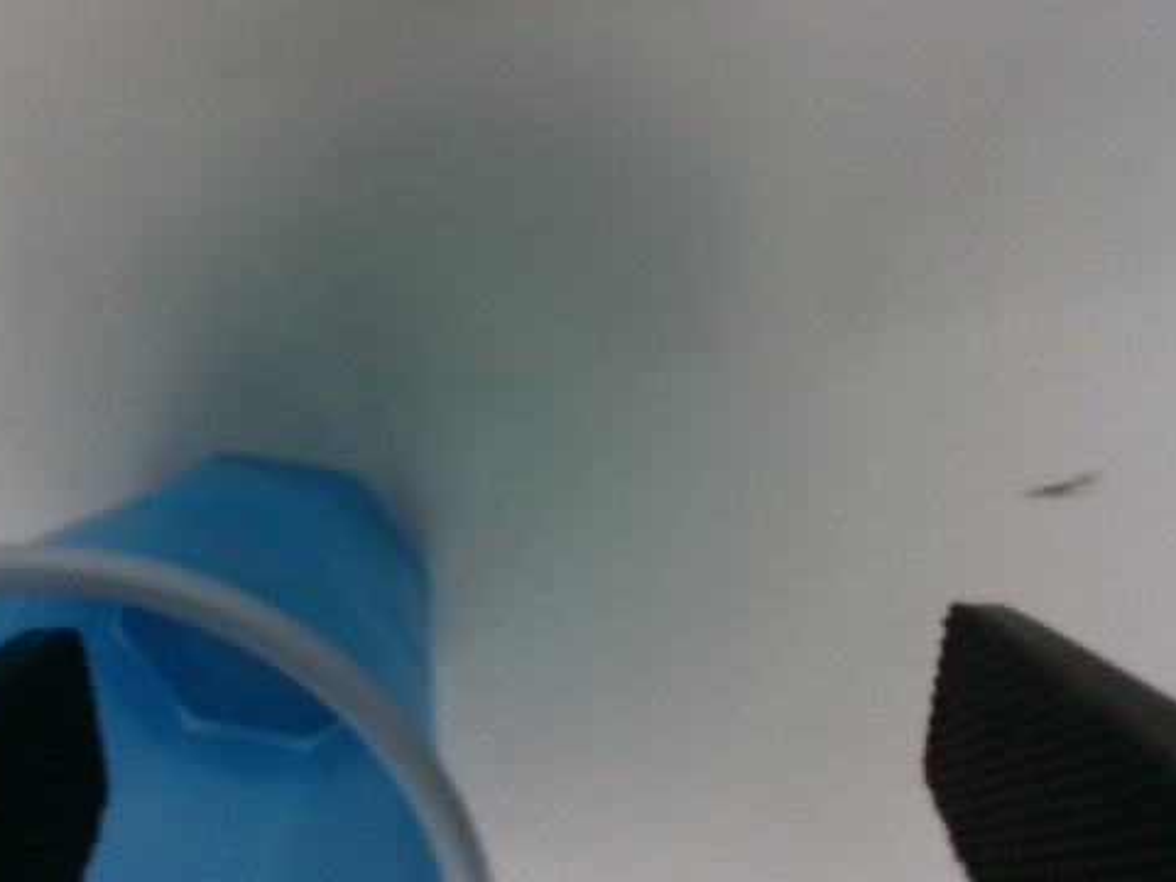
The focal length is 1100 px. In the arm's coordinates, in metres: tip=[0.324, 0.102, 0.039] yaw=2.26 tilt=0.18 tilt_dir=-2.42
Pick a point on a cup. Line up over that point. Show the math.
Cup: pixel (258, 576)
Spot straight below the gripper: (517, 630)
Gap right in the picture ≈ -0.035 m
Gap up in the picture ≈ 0.009 m
Picture right, in the arm's axes = (cos(yaw), sin(yaw)) = (cos(2.26), sin(2.26)) = (-0.636, 0.772)
Picture up, in the arm's axes = (-sin(yaw), cos(yaw)) = (-0.772, -0.636)
Move = gap right · picture right + gap up · picture up = -0.035 · (-0.636, 0.772) + 0.009 · (-0.772, -0.636) = (0.015, -0.033) m
New position = tip + move = (0.324, 0.102) + (0.015, -0.033) = (0.339, 0.069) m
Distance to move = √(0.015² + (-0.033)²) = 0.036 m
Already lined up (within 0.02 m)? 0.036 ≥ 0.02, so no
